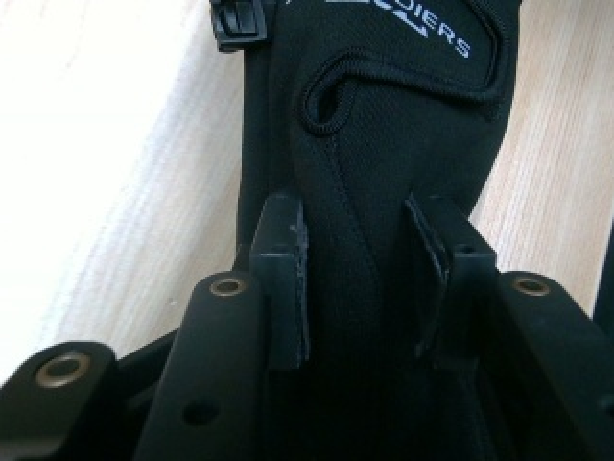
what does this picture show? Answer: A robot gripper's two jaws are positioned around a dark fabric item with white lettering and piped edging, on a light wood-grain surface.
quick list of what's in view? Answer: Black fabric item, plastic buckle, gripper jaws, wooden surface
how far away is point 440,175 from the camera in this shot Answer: 0.097 meters
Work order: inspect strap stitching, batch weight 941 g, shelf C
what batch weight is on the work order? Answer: The batch weight is 941 g.
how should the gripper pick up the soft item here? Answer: Pinch a thick fold, close gently
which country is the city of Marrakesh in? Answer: Marrakesh is in Morocco.
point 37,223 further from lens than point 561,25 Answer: no
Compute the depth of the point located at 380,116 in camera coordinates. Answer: 0.088 meters
